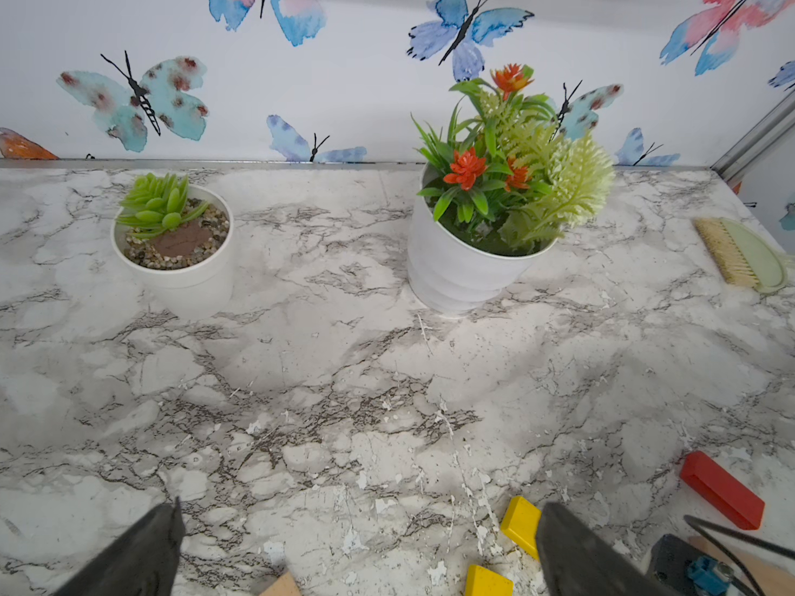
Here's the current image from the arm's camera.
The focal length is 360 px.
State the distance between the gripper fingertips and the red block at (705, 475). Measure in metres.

About 0.410 metres.

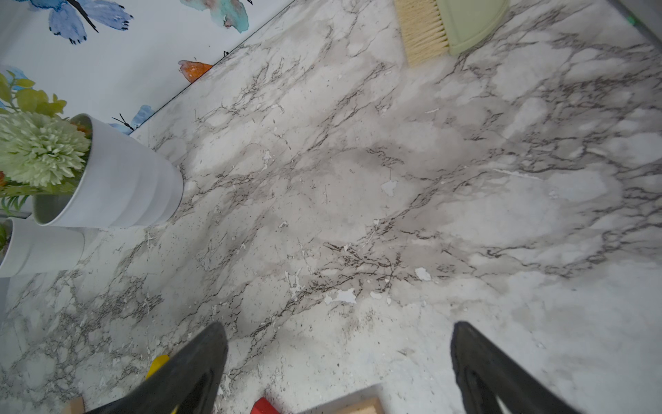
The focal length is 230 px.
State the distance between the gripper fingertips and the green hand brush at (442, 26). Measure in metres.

About 0.281 metres.

